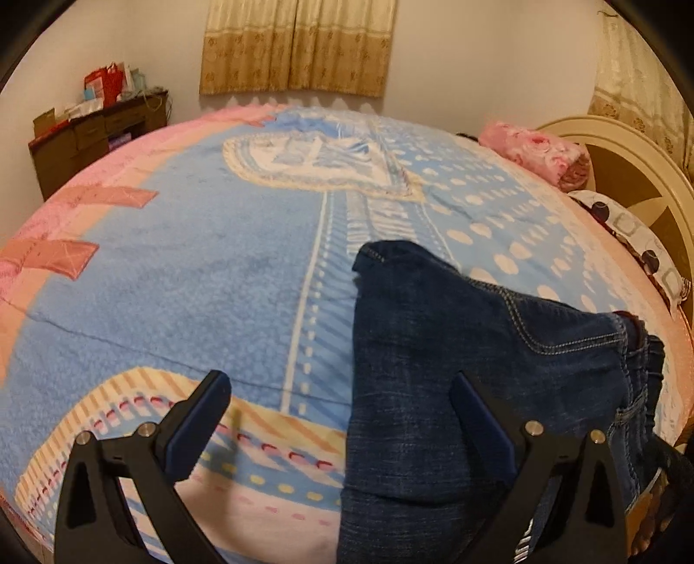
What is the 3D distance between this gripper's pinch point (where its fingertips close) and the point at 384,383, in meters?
0.027

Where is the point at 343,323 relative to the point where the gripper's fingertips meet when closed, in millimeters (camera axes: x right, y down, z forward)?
(3, -18, 31)

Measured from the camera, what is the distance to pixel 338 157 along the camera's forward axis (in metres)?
0.397

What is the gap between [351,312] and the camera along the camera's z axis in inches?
6.65

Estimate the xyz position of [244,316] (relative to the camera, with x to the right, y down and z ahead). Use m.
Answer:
(-0.058, 0.013, 0.155)

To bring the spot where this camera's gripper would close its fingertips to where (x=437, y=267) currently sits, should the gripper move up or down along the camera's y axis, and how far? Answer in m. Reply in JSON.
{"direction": "up", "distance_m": 0.052}

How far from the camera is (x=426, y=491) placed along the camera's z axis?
0.264 ft

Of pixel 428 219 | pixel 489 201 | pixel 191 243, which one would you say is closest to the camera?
pixel 191 243

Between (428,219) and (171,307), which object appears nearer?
(171,307)

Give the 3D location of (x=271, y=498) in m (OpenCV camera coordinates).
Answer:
(-0.031, 0.092, 0.092)

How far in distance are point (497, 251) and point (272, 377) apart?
0.840 feet

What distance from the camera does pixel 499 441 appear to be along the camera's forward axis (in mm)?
63

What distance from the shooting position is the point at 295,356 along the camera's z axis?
5.60 inches

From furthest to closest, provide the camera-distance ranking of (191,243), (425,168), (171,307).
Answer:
1. (425,168)
2. (191,243)
3. (171,307)

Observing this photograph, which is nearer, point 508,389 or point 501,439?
point 501,439

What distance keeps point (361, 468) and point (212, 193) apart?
29.7 cm

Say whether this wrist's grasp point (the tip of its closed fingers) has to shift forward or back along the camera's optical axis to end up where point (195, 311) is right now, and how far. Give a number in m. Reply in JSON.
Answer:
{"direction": "forward", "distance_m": 0.021}

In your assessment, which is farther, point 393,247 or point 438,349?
point 393,247

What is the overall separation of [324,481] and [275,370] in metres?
0.064

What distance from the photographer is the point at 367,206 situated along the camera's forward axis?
281 millimetres

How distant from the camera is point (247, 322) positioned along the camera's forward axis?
15.2 cm

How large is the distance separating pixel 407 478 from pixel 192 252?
0.685 feet

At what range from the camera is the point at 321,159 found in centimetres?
38.2

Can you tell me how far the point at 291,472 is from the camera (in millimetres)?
103

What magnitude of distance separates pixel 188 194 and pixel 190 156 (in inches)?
5.24

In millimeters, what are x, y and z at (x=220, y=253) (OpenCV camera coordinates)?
(-93, -33, 191)

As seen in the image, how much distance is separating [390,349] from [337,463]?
0.202ft
